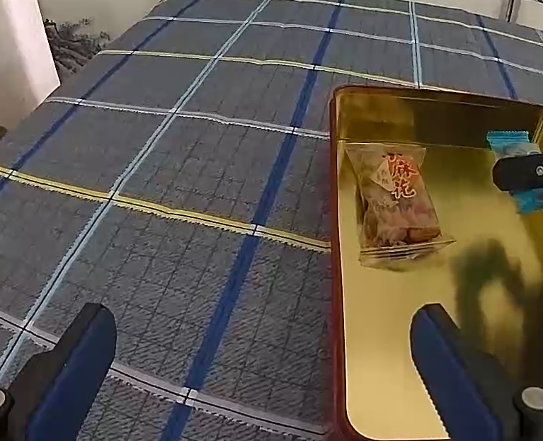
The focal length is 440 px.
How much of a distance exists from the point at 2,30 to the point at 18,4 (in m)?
0.074

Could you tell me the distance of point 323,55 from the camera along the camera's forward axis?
0.432 m

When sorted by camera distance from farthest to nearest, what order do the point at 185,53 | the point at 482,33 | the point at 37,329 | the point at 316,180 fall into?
1. the point at 482,33
2. the point at 185,53
3. the point at 316,180
4. the point at 37,329

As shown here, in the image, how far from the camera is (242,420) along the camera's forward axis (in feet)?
0.604

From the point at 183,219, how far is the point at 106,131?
5.19 inches

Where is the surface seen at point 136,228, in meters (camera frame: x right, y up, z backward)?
(-0.085, -0.006, -0.266)

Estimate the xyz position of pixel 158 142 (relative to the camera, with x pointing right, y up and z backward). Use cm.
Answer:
(-8.8, 6.0, -32.9)

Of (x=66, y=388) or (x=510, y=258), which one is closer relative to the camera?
(x=66, y=388)

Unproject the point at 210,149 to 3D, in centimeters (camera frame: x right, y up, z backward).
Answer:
(-4.5, 5.3, -32.0)

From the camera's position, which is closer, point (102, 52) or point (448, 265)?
point (448, 265)

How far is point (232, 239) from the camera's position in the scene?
260mm

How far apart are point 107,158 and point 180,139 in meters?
0.060

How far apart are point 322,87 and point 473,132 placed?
0.476 feet

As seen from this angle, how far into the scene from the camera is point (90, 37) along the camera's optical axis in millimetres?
846

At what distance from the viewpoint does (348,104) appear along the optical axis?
0.963ft

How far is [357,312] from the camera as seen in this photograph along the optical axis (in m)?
0.225

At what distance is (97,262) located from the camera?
0.810ft

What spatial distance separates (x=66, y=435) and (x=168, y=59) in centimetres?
42.5

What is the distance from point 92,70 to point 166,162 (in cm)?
20.3

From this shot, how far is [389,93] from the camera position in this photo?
0.947ft

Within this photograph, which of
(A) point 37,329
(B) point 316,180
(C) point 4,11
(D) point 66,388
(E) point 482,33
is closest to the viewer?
(D) point 66,388

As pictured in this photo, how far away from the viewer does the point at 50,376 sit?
0.077 metres

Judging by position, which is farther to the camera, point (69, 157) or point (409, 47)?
point (409, 47)
